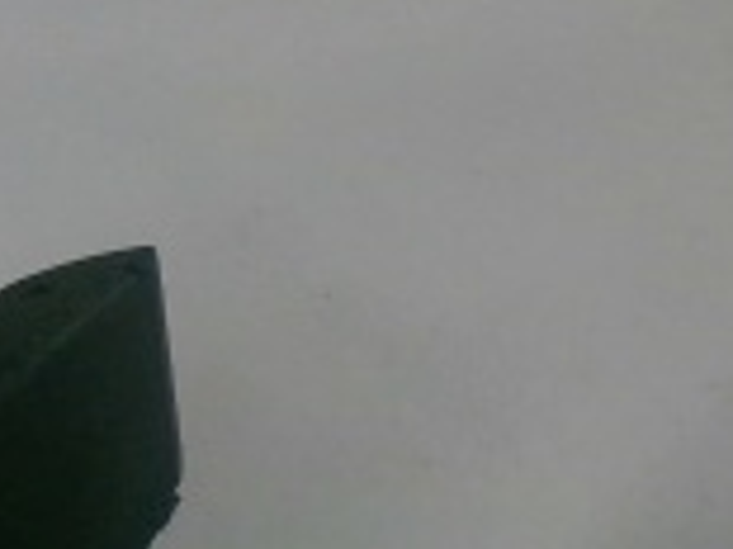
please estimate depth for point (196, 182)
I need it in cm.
21.5
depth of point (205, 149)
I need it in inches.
8.8
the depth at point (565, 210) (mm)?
228
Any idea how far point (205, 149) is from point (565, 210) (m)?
0.078
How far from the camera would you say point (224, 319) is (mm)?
193
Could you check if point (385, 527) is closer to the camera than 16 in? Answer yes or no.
yes
